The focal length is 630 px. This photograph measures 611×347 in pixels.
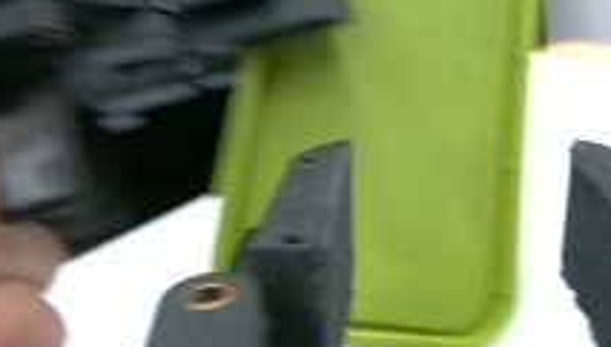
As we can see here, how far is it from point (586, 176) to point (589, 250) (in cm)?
1.1

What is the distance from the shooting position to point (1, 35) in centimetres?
12.1

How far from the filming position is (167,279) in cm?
35.7

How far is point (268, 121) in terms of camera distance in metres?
0.16

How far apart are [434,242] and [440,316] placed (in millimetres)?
18

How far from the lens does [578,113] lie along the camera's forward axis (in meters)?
0.41

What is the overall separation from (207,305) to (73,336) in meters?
0.29

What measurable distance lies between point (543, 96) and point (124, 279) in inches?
12.22

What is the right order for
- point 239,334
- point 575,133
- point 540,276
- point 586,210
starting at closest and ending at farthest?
point 239,334 < point 586,210 < point 540,276 < point 575,133

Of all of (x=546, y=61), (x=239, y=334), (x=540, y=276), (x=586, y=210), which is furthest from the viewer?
(x=546, y=61)

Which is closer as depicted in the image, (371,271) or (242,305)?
(242,305)

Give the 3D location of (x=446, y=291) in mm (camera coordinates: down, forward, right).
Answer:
(30, 154, 36)

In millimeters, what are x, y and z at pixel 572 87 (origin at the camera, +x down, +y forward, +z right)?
(-65, 447, 202)

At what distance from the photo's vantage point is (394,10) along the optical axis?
0.544ft

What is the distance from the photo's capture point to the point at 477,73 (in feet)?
0.54

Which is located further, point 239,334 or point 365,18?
point 365,18

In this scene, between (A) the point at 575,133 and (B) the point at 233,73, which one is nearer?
(B) the point at 233,73

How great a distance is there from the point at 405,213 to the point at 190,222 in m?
0.27

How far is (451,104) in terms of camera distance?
0.533 ft

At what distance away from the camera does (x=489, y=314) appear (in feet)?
0.50

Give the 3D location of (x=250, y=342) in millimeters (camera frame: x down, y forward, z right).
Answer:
(17, 65, -5)

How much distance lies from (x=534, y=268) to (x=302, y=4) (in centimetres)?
19.4

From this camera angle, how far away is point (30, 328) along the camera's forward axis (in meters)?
0.15
